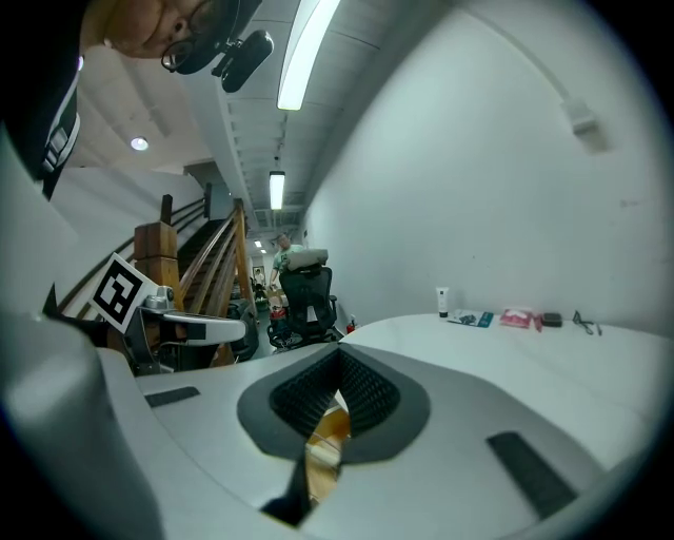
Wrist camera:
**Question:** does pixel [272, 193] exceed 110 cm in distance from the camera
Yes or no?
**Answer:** Yes.

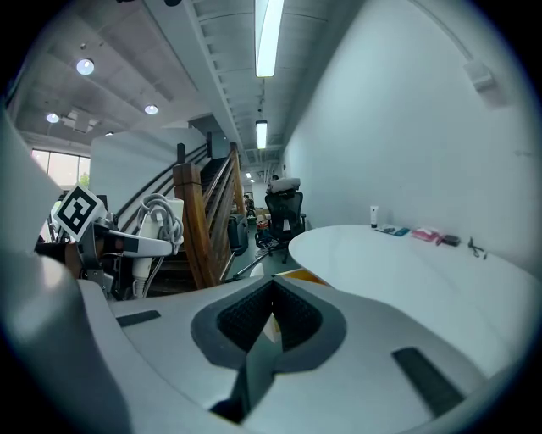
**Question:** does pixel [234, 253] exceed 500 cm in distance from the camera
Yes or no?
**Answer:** No.

